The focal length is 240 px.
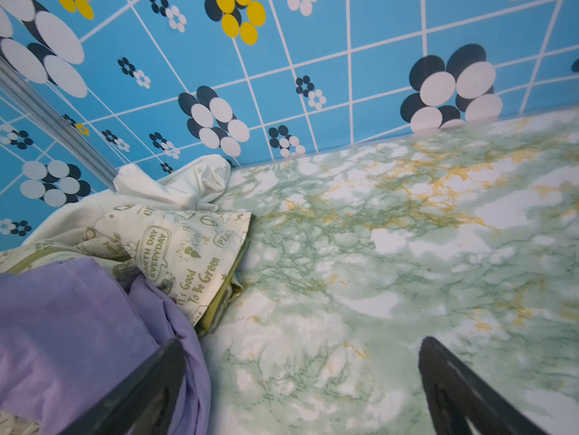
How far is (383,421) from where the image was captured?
220mm

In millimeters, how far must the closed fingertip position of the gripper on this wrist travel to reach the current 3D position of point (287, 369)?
215

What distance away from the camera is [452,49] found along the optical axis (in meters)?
0.366

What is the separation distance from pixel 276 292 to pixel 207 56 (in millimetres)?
446

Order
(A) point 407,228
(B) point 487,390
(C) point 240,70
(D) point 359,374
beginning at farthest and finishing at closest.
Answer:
(C) point 240,70
(A) point 407,228
(D) point 359,374
(B) point 487,390

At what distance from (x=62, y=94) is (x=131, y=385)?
85.4cm

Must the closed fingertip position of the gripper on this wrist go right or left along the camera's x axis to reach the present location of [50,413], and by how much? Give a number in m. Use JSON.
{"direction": "left", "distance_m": 0.191}

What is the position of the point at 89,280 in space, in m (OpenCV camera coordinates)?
(-0.215, 0.063, 0.274)

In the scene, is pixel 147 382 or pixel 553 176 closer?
pixel 147 382

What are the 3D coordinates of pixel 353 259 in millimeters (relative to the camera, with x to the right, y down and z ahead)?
(90, 53, 331)

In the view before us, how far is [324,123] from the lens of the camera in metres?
0.514

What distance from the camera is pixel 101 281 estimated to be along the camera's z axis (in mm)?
277

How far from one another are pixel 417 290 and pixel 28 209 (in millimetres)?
921

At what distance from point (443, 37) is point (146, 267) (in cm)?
54.8

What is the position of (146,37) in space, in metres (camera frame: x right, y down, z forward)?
(-0.283, -0.335, 0.487)

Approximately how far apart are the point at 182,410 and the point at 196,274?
14.1 cm

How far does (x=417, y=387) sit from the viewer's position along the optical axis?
22.3 centimetres

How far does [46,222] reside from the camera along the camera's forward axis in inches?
16.88

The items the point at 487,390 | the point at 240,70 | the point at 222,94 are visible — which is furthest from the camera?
the point at 222,94

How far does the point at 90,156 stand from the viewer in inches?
30.25

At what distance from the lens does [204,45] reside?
0.469 m

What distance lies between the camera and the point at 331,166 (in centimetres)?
47.5

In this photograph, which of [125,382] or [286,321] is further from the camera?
[286,321]

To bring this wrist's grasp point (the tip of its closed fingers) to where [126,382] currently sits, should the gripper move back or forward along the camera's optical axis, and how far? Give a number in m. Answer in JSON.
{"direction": "back", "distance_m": 0.022}

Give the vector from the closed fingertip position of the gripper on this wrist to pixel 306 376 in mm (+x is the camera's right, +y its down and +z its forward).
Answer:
(17, 113, 171)

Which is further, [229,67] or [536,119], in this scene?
[229,67]

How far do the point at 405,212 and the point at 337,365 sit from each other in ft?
0.693
